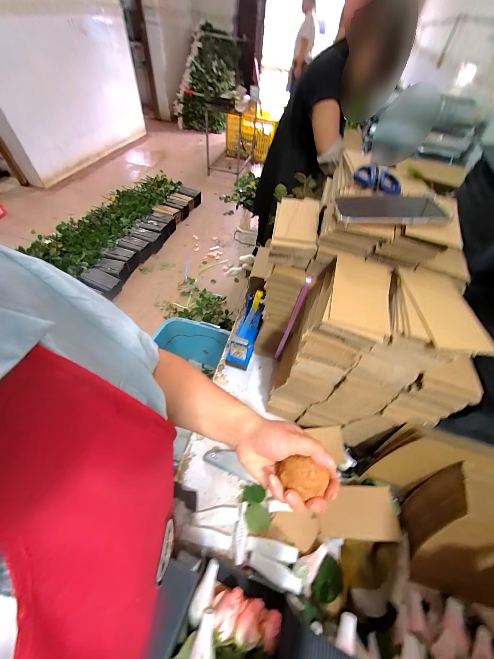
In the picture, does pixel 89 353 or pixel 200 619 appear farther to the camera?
pixel 200 619

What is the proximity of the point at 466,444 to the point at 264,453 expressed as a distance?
13.38 inches

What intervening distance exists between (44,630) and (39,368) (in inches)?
5.27

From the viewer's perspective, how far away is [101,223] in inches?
89.67

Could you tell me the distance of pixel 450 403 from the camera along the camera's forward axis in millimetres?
349

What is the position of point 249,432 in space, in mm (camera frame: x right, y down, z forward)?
(3, 126, 291)

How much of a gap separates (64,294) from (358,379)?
380 millimetres

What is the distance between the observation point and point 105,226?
2208 millimetres

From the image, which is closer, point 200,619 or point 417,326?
point 417,326

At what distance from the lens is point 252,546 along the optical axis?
0.428 m

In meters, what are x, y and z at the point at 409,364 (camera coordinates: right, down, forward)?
(0.223, 0.048, 0.327)

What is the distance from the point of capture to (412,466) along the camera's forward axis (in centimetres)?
43.0

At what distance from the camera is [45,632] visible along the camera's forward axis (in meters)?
0.121

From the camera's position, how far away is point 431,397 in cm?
35.2

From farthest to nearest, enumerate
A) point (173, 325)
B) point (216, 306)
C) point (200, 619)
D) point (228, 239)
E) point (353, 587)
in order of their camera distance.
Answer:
point (228, 239) → point (216, 306) → point (173, 325) → point (353, 587) → point (200, 619)

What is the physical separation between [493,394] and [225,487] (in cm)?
47.4

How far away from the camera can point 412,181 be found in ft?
1.724

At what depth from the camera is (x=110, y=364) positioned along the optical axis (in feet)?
0.682

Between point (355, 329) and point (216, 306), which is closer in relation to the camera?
point (355, 329)

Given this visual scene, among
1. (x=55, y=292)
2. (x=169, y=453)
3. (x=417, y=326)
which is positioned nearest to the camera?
(x=55, y=292)

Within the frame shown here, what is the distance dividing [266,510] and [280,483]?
0.911ft

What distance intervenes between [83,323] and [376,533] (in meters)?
0.574

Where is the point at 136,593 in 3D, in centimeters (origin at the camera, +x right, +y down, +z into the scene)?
(-7.8, 18.6, 16.8)
